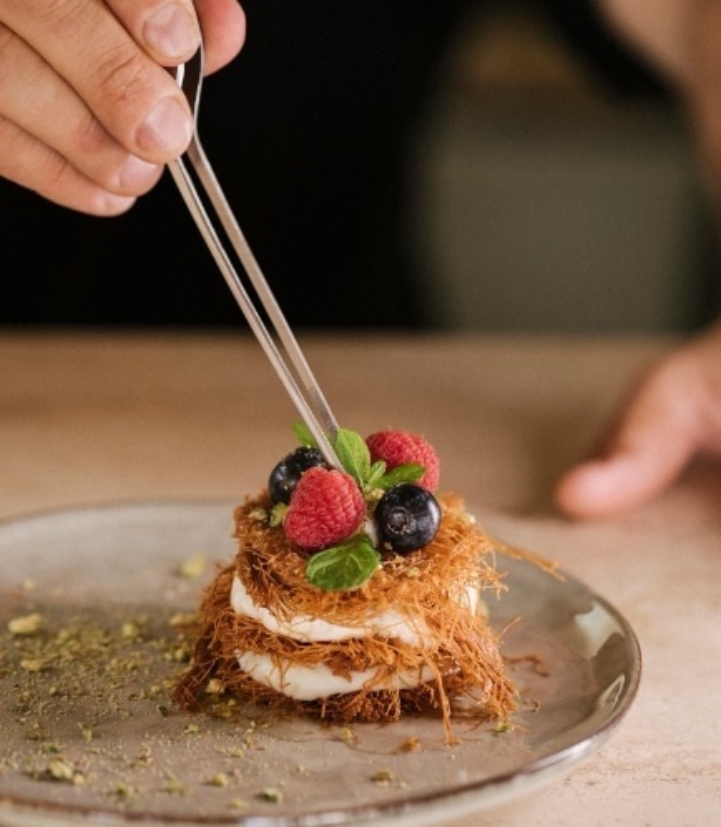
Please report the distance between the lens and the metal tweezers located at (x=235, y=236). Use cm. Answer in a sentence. From where the picture was taken, the metal tweezers located at (x=235, y=236) is about 51.4 cm away.
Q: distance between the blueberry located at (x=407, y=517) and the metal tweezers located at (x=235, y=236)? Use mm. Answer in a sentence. The vector from the blueberry located at (x=407, y=517) to the metal tweezers located at (x=235, y=236) has a length of 84 mm.
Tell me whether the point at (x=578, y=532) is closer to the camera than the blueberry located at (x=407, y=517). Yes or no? no
